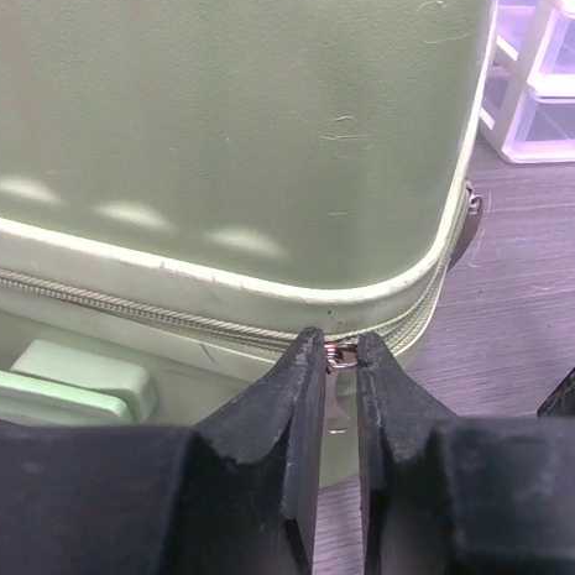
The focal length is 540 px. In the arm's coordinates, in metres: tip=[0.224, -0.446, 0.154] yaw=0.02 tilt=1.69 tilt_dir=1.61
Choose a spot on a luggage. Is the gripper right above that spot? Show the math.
Luggage: at (145, 166)
Going straight down, the gripper lands at: (338, 345)
Error right in the picture ≈ -0.053 m
Error up in the picture ≈ 0.014 m
Picture right, in the arm's axes = (cos(yaw), sin(yaw)) = (cos(0.02), sin(0.02)) = (1.000, 0.020)
Picture up, in the arm's axes = (-sin(yaw), cos(yaw)) = (-0.020, 1.000)
Move = error right × picture right + error up × picture up = -0.053 × (1.000, 0.020) + 0.014 × (-0.020, 1.000) = (-0.053, 0.013) m
Target = tip + move = (0.224, -0.446) + (-0.053, 0.013) = (0.171, -0.433) m
Distance to move = √((-0.053)² + 0.013²) = 0.055 m
Lined up (within 0.02 m)? 0.055 ≥ 0.02, so no
